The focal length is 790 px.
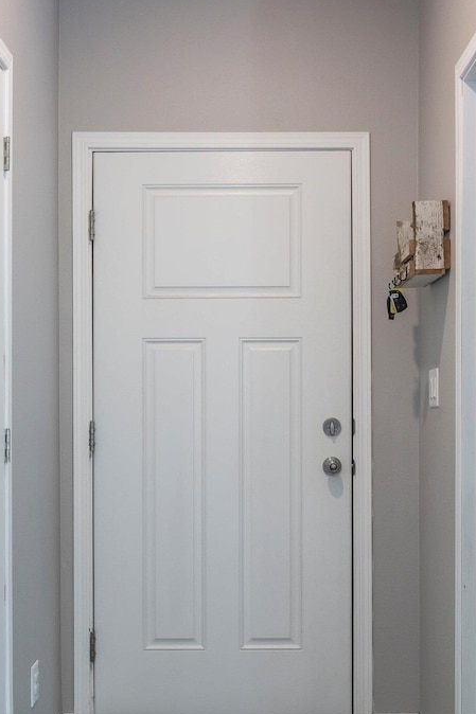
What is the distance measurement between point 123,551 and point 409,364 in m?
1.19

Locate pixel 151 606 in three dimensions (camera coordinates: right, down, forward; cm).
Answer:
(-30, 87, 270)

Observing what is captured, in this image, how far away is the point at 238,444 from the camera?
2739 mm

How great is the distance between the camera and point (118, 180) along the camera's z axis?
2.80 metres

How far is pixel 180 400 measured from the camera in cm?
275

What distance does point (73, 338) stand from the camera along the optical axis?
2.75 m

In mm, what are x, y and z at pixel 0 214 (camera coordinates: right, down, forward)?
(-626, -374, 2112)

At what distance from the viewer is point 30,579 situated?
2321 mm

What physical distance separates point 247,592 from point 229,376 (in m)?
0.76

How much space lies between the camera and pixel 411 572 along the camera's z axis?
8.83 feet

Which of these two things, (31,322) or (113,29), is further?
(113,29)

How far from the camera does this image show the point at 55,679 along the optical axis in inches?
102

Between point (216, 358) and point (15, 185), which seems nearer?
point (15, 185)

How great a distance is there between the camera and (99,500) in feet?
8.95

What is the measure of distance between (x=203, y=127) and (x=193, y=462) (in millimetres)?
1165

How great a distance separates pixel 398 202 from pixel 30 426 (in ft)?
4.78

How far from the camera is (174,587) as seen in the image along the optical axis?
106 inches

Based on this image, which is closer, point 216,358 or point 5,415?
point 5,415

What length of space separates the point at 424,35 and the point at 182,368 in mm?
1380

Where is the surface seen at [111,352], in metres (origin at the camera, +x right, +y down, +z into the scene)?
(-0.44, -0.02, 2.77)

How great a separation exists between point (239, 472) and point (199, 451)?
16cm
